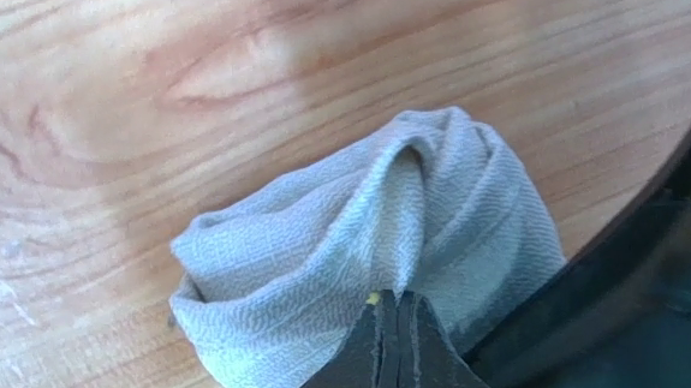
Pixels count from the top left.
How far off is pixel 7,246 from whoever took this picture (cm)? 16.2 centimetres or so.
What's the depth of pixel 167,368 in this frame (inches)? Depth: 6.8 inches.
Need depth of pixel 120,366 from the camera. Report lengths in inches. Roughly 6.7 inches from the viewpoint.
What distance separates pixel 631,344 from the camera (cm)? Its depth is about 11.3 centimetres.
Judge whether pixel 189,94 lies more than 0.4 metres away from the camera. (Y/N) N
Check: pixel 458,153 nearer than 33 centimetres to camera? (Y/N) Y
